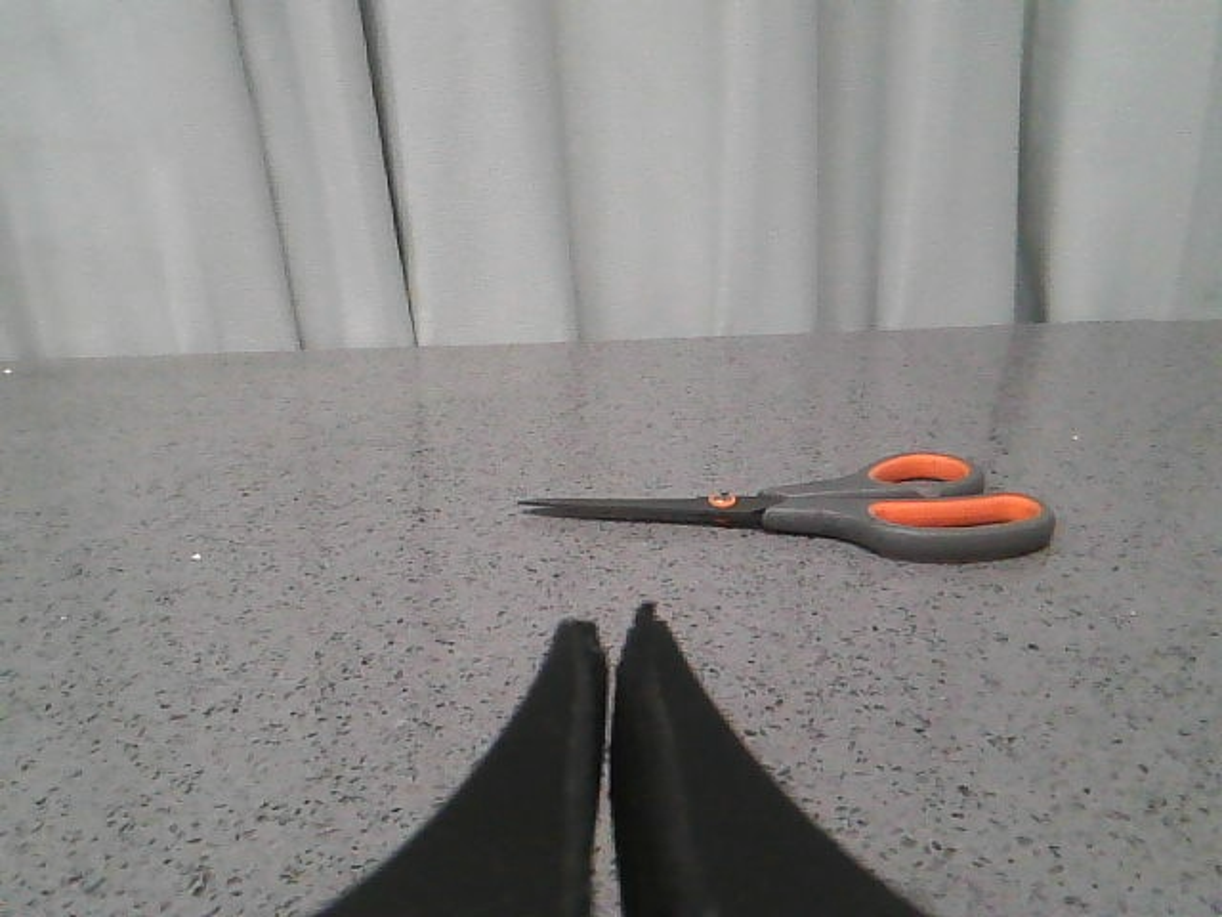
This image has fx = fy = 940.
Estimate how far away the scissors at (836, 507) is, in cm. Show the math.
True size ≈ 20.1 cm
Edge pixels: (529, 507), (1047, 507)
Apparent size = 1047 − 529 = 518 px
Depth = focal length × true size / apparent size = 940 × 20.1 / 518 = 36.5 cm
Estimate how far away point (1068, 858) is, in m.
0.215
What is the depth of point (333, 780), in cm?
24.2
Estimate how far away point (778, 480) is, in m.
0.413
